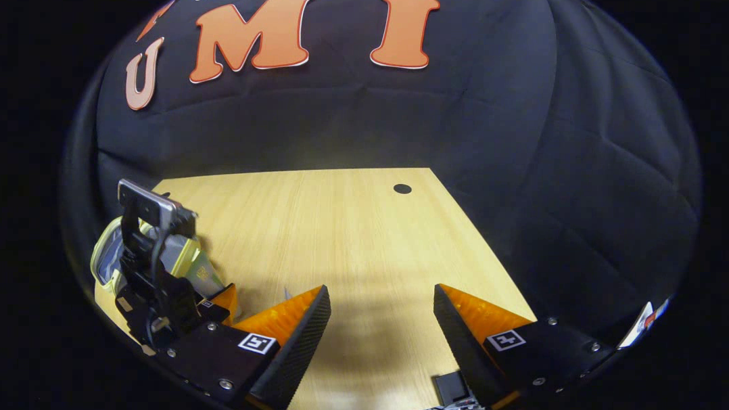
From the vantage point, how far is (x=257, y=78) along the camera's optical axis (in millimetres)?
435

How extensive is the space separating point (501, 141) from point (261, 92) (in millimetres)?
740

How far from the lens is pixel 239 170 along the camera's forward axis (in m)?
0.651

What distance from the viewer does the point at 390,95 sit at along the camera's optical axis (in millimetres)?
531

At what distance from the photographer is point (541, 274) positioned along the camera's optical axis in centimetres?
59.4

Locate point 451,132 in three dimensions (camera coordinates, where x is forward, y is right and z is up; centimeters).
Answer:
(63.6, 28.2, 26.6)

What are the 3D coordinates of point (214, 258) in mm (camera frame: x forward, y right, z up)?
(369, -317, -130)

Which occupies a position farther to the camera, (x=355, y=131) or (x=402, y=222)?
(x=355, y=131)

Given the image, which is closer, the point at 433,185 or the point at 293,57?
the point at 293,57

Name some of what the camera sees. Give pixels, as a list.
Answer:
- suitcase (108,262)

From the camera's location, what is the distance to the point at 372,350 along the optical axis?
0.244 m

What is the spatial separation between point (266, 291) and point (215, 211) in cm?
33.1

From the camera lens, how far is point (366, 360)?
0.752 ft

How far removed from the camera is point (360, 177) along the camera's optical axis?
65.3 centimetres

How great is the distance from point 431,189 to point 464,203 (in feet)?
0.933

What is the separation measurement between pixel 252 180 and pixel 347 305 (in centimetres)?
53.0

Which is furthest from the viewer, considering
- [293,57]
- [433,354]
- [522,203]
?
[522,203]

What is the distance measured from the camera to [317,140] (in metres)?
0.612
